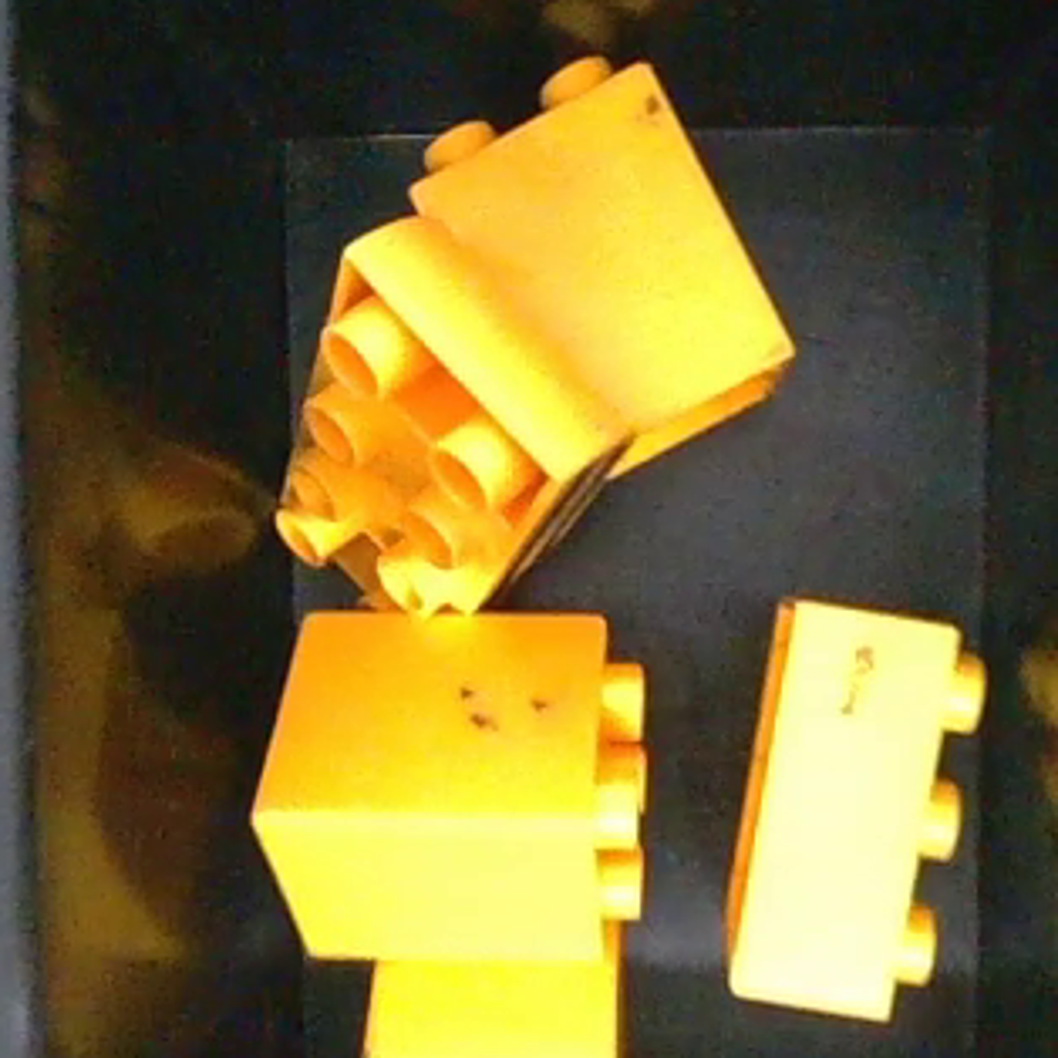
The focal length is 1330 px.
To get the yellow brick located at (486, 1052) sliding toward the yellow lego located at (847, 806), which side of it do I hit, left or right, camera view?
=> Left.
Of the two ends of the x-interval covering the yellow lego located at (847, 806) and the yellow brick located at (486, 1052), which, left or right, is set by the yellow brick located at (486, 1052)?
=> Left.
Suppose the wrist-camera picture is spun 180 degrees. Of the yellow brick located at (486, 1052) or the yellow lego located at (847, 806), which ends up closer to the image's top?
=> The yellow brick.
